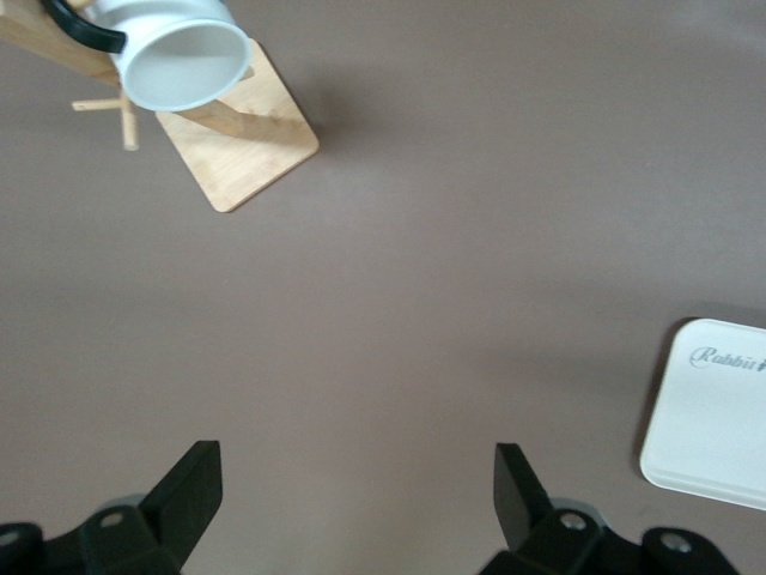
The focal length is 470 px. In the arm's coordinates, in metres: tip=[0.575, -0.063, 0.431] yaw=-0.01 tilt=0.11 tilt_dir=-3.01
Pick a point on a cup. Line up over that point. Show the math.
Cup: at (180, 53)
Going straight down, the gripper lands at: (418, 305)
Gap right in the picture ≈ -0.149 m
Gap up in the picture ≈ 0.214 m
Picture right, in the arm's axes = (cos(yaw), sin(yaw)) = (cos(-0.01), sin(-0.01)) = (1.000, -0.010)
Picture up, in the arm's axes = (-sin(yaw), cos(yaw)) = (0.010, 1.000)
Move = gap right · picture right + gap up · picture up = -0.149 · (1.000, -0.010) + 0.214 · (0.010, 1.000) = (-0.147, 0.215) m
Target = tip + move = (0.575, -0.063) + (-0.147, 0.215) = (0.428, 0.152) m
Length of the move = √((-0.147)² + 0.215²) = 0.260 m
Lined up already (within 0.02 m)? 0.260 ≥ 0.02, so no
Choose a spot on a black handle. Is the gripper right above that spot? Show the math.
Black handle: at (93, 36)
Going straight down, the gripper lands at: (418, 305)
Gap right in the picture ≈ -0.182 m
Gap up in the picture ≈ 0.210 m
Picture right, in the arm's axes = (cos(yaw), sin(yaw)) = (cos(-0.01), sin(-0.01)) = (1.000, -0.010)
Picture up, in the arm's axes = (-sin(yaw), cos(yaw)) = (0.010, 1.000)
Move = gap right · picture right + gap up · picture up = -0.182 · (1.000, -0.010) + 0.210 · (0.010, 1.000) = (-0.180, 0.212) m
Target = tip + move = (0.575, -0.063) + (-0.180, 0.212) = (0.395, 0.149) m
Length of the move = √((-0.180)² + 0.212²) = 0.278 m
Lined up (within 0.02 m)? 0.278 ≥ 0.02, so no
